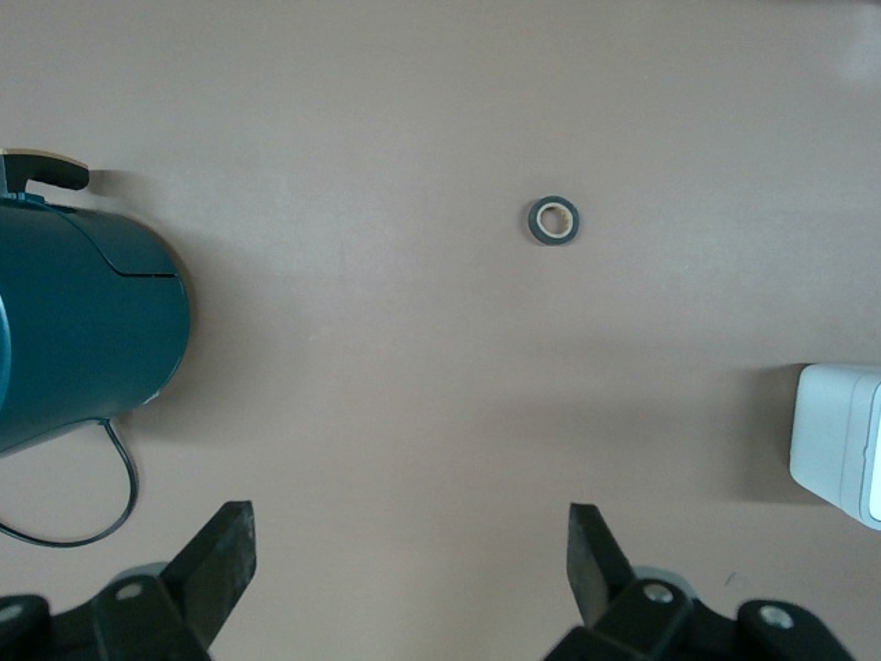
For a student exercise: find the displacement, in the gripper frame, from the fingertips to the large dark teal cylinder at <76, 331>. (Unit: mm) Just the number. Use signs: + is left and down and forward.
+281, -44, +257

